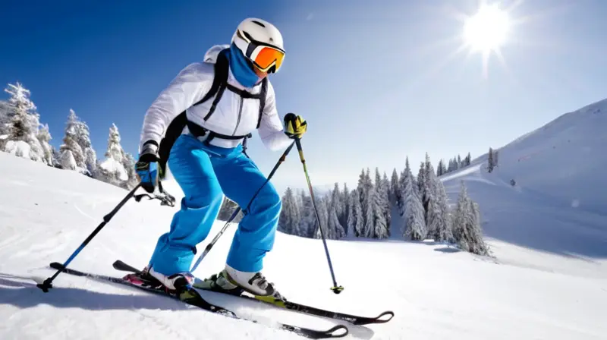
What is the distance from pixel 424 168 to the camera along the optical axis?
2079 inches

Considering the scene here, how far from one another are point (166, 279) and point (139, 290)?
211 mm

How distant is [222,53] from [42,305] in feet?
8.22

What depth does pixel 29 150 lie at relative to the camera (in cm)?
1866

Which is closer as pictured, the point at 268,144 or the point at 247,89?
the point at 247,89

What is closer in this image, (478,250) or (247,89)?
(247,89)

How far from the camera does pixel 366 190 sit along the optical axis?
5859cm

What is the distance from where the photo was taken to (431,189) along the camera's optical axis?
159ft

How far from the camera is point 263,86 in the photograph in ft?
10.8

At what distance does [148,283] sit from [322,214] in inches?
2098

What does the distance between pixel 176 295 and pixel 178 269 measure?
10.0 inches

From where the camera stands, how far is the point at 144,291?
243cm

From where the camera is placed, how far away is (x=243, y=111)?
123 inches

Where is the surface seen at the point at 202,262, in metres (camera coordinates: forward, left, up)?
(4.18, 1.47, -1.35)

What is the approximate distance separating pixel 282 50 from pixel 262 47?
0.23 metres

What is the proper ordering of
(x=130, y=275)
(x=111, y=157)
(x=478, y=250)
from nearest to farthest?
(x=130, y=275)
(x=111, y=157)
(x=478, y=250)

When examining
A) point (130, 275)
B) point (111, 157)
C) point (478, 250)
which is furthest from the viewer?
point (478, 250)

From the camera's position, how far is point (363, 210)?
5728 centimetres

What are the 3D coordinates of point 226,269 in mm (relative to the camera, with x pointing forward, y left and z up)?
(2936, 788, -1013)

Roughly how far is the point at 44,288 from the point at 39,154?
24.9 m

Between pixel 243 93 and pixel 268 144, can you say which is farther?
pixel 268 144

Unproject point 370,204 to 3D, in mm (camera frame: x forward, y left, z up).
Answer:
(51500, -12047, -6194)

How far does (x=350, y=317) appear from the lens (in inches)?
91.7
